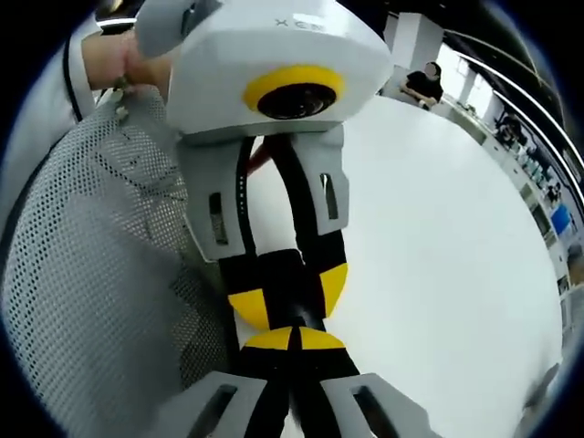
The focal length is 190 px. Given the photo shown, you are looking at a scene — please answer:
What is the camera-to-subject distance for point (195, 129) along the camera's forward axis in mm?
61

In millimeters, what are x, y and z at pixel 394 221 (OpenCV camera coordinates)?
(124, -14, 212)

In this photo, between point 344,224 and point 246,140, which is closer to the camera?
point 246,140

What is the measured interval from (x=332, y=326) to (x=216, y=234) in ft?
0.38

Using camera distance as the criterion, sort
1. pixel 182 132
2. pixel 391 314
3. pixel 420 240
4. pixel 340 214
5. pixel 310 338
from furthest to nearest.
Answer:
pixel 420 240, pixel 391 314, pixel 340 214, pixel 310 338, pixel 182 132

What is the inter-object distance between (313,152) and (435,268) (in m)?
0.19

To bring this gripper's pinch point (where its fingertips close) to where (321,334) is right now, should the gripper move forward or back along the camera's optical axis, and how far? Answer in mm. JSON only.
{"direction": "back", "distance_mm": 34}

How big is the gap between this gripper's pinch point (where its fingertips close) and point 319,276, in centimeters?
2.6

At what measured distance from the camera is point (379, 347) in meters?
0.13

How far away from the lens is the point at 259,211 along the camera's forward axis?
0.20m

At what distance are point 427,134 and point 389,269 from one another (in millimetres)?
503

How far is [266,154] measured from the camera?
13.3cm

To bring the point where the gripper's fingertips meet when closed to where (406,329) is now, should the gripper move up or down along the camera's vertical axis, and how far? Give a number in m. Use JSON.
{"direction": "down", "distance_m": 0.036}

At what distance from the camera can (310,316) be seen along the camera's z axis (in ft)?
0.46

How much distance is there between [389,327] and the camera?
0.472 feet

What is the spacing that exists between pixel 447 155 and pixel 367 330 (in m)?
0.50

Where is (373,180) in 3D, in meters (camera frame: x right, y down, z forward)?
(0.115, -0.074, 0.250)

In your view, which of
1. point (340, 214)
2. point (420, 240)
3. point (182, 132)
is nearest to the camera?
point (182, 132)

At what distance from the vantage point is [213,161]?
88 mm

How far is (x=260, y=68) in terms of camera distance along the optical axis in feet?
0.11

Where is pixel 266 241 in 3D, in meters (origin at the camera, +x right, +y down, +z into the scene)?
(-0.025, 0.009, 0.186)

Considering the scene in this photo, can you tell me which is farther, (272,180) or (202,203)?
(272,180)

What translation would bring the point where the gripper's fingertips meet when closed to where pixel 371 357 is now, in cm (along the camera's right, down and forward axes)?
(5.6, 5.1, 0.1)

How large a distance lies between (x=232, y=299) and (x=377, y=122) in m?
0.48

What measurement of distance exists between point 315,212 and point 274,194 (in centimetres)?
11.5

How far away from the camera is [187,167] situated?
0.09 metres
